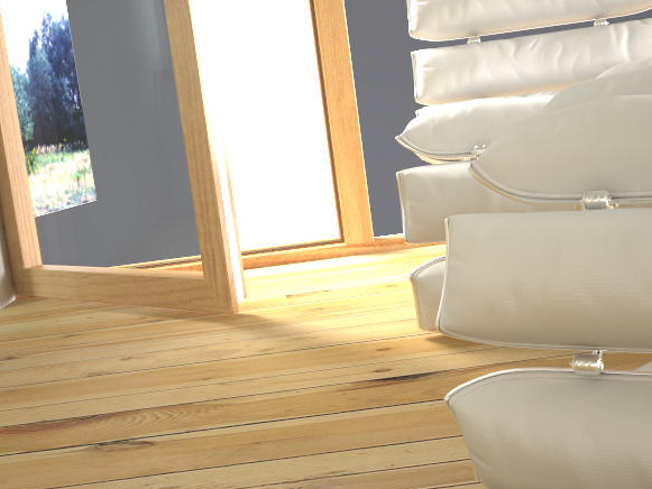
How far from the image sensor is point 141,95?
2.20 meters

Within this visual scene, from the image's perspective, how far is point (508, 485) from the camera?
0.98 m

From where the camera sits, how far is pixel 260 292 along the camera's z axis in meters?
2.39

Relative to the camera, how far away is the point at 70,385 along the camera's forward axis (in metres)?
1.74

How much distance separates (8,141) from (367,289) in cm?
110

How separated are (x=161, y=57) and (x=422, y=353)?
0.91 meters

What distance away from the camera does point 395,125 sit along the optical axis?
8.98 ft

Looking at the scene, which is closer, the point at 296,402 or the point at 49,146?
the point at 296,402

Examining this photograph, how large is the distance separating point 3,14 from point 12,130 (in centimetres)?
30

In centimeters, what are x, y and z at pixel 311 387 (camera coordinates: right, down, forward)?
(-2, 22, 154)

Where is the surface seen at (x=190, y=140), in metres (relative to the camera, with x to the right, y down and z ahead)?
(-0.29, -0.22, 2.09)

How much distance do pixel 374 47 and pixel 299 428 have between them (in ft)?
5.18

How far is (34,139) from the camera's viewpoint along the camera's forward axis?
8.40 feet

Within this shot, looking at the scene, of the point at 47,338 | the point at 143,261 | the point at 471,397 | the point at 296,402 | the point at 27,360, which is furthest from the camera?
the point at 143,261

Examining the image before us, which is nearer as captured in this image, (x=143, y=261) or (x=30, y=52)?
(x=143, y=261)

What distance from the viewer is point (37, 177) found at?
8.48ft

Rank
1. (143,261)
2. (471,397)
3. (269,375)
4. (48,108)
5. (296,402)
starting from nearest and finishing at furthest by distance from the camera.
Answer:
(471,397) → (296,402) → (269,375) → (143,261) → (48,108)

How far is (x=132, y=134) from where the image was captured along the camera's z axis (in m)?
2.25

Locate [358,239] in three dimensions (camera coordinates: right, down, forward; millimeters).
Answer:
(90, -14, 2760)

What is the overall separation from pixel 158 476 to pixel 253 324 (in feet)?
2.66

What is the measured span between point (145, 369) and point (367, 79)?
1232mm

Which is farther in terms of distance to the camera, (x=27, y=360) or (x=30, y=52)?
(x=30, y=52)

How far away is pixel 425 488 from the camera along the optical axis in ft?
3.59
